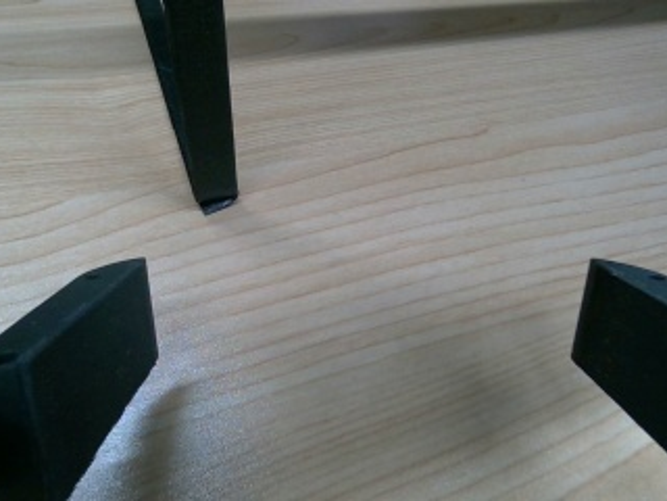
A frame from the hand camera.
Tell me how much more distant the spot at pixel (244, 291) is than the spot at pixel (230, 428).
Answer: 2.1 cm
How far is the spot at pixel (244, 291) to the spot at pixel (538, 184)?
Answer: 10.9 cm
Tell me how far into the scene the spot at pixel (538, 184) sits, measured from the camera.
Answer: 16.0 cm
